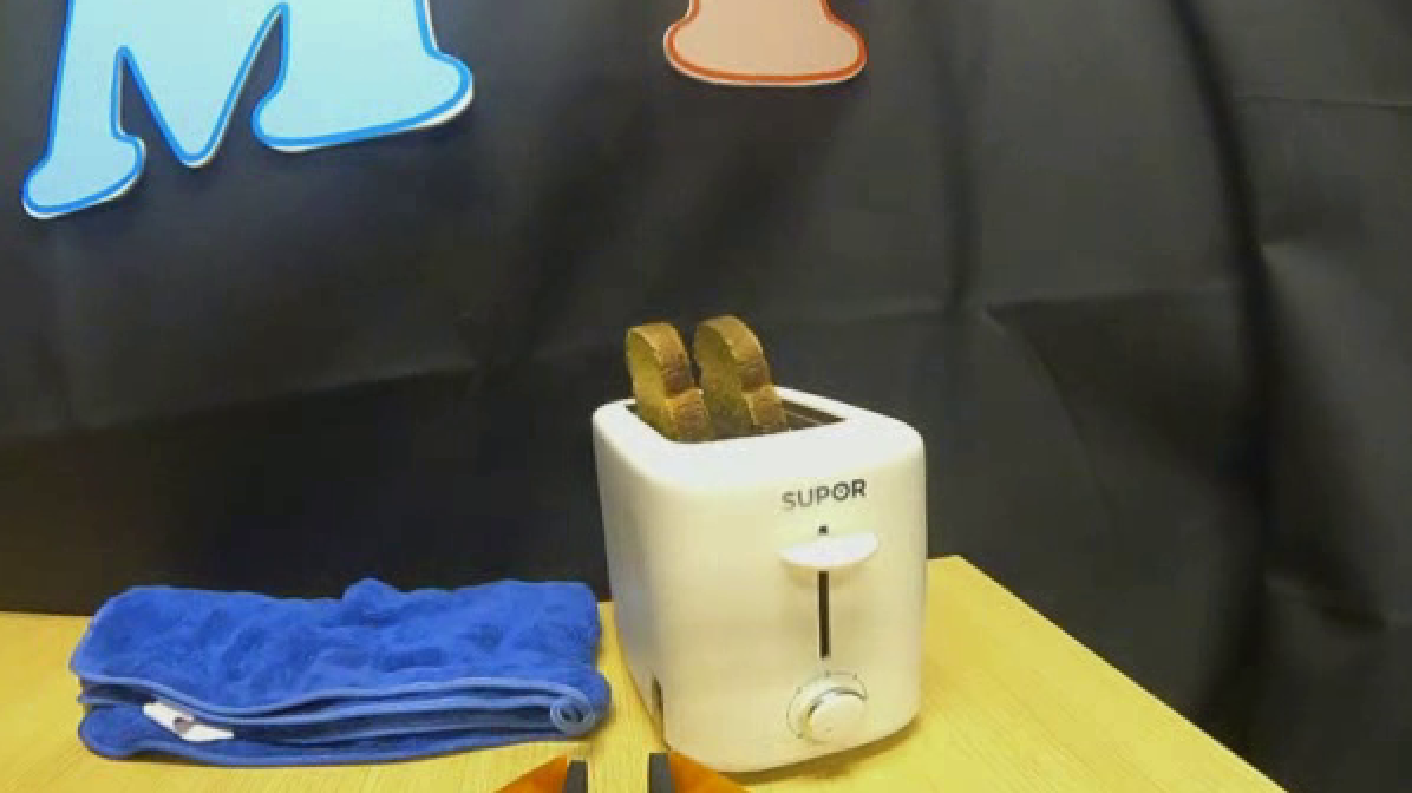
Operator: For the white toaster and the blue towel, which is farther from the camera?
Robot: blue towel
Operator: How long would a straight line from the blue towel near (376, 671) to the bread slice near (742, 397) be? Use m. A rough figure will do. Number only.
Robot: 0.25
